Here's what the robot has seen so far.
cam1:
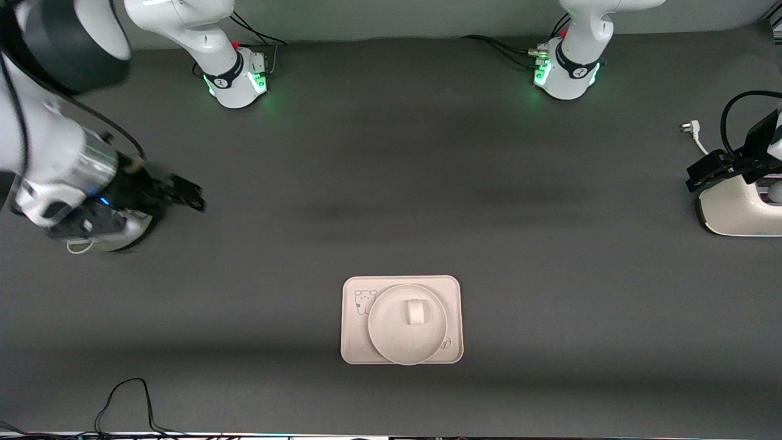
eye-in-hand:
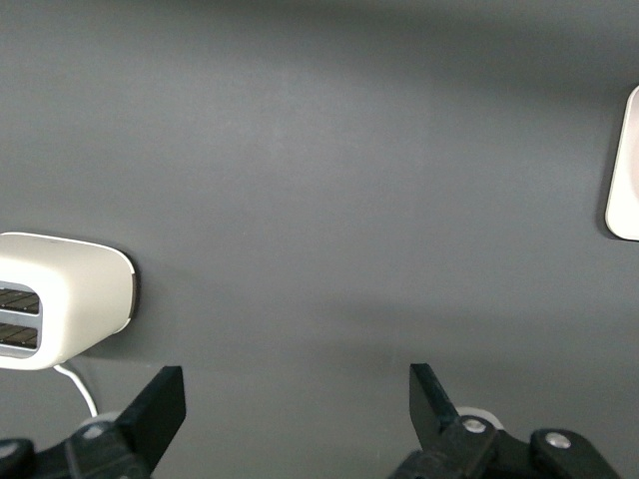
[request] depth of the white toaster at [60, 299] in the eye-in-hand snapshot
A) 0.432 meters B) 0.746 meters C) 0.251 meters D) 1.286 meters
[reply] A
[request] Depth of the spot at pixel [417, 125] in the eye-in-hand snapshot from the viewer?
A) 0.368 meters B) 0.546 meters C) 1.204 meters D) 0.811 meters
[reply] B
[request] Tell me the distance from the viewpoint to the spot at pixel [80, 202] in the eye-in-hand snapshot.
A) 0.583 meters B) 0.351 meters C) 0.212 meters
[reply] A
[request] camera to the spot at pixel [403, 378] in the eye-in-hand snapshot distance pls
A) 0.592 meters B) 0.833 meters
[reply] A
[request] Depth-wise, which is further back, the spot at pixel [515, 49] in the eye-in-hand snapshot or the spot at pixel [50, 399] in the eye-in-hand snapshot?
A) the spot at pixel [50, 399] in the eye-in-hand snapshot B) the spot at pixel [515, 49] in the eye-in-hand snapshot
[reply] A
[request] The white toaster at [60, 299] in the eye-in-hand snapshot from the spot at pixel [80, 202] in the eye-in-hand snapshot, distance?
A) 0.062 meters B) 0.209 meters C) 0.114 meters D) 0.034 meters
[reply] B
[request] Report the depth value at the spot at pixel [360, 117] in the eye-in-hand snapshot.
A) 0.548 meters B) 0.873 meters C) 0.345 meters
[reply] A
